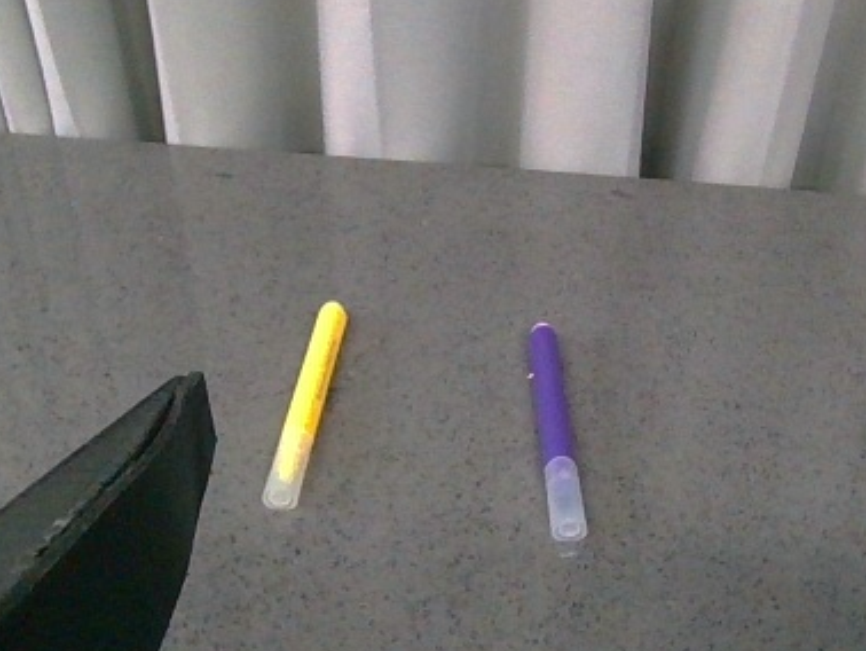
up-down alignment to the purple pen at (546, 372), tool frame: 23.0 centimeters down
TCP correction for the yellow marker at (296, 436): 9.4 centimeters left, 22.6 centimeters down
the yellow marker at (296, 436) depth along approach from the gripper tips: 23.6 centimeters
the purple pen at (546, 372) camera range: 46.4 centimeters
